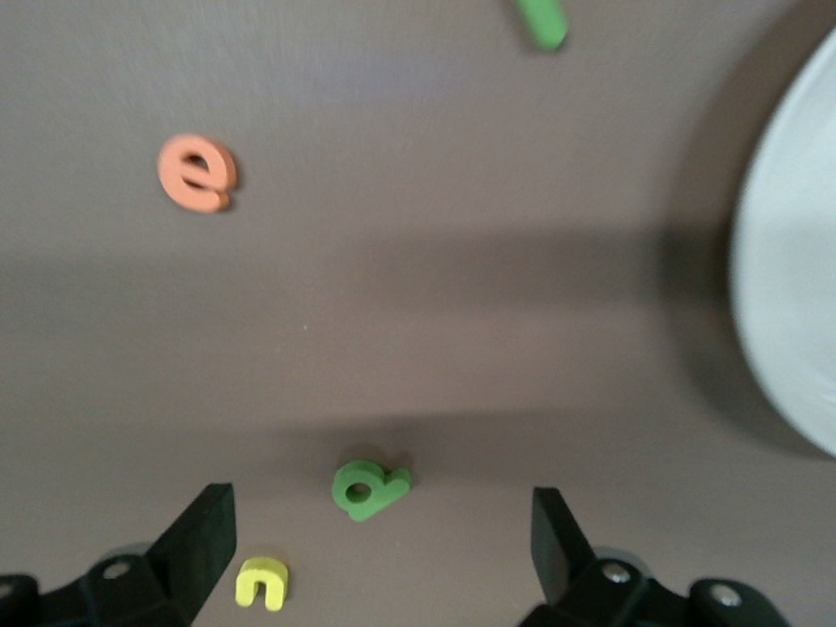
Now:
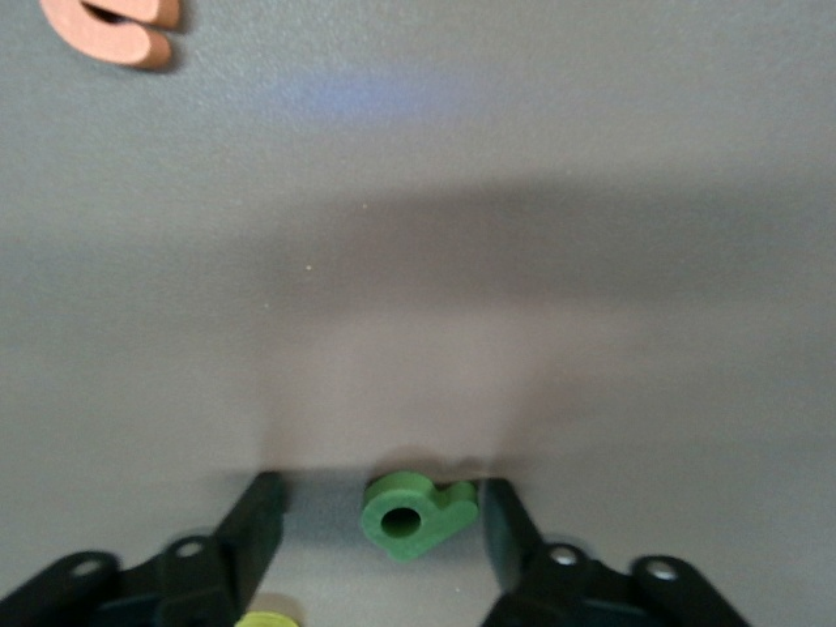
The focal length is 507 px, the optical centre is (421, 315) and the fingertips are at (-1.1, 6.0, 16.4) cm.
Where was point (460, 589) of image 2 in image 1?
[399, 544]
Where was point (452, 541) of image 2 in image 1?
[393, 506]
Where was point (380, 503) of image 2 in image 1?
[345, 479]
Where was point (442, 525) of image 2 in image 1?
[385, 495]
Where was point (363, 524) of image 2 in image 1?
[333, 493]
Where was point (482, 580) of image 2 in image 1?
[413, 537]
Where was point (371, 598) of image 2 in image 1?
[337, 547]
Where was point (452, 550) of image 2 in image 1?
[393, 513]
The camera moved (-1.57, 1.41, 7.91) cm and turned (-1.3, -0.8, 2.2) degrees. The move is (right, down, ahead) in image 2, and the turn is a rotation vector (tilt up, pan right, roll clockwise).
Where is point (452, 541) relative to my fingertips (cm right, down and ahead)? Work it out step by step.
Same point in image 1: (393, 506)
Lens distortion: small
With the camera's turn undone = (393, 506) rotated by (1.3, 0.8, -2.2) degrees = (407, 494)
Shift in y = 494 - 541 = -47 px
Pixels from centre = 494 - 315 = 179 px
Depth = (focal length · move down - pixels from centre · move ahead) / shift = (507 · 1.41 - 179 · 7.91) / (-47) = (714.87 - 1415.89) / (-47) = -701.02 / (-47) = 14.9 cm
Right of the camera = (x - centre x) · depth / focal length = (452 - 421) · 14.9 / 507 = 0.9 cm
Down from the camera = (y - centre y) · depth / focal length = (541 - 315) · 14.9 / 507 = 6.6 cm
Offset = (right, down, depth) - fingertips = (0.9, 6.6, 14.9) - (-1.1, 6.0, 16.4) = (2.0, 0.6, -1.5) cm
Between the fingers? yes
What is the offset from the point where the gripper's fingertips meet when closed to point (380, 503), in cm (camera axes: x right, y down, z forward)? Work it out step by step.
Same point in image 1: (345, 479)
Lens distortion: small
With the camera's turn undone = (345, 479) rotated by (1.3, 0.8, -2.2) degrees = (359, 469)
Shift in y = 469 - 503 = -34 px
Pixels from centre = 469 - 315 = 154 px
Depth = (focal length · move down - pixels from centre · move ahead) / shift = (507 · 1.41 - 154 · 7.91) / (-34) = (714.87 - 1218.14) / (-34) = -503.27 / (-34) = 14.8 cm
Right of the camera = (x - centre x) · depth / focal length = (380 - 421) · 14.8 / 507 = -1.2 cm
Down from the camera = (y - centre y) · depth / focal length = (503 - 315) · 14.8 / 507 = 5.5 cm
Offset = (right, down, depth) - fingertips = (-1.2, 5.5, 14.8) - (-1.1, 6.0, 16.4) = (-0.1, -0.5, -1.6) cm
Between the fingers? yes
